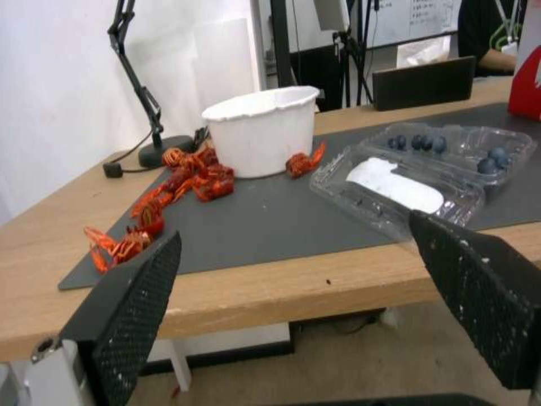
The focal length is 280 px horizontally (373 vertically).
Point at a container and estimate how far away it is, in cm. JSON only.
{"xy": [260, 128], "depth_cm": 44.6}
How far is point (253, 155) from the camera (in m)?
0.467
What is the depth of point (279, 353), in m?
1.211
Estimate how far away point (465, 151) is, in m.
0.381
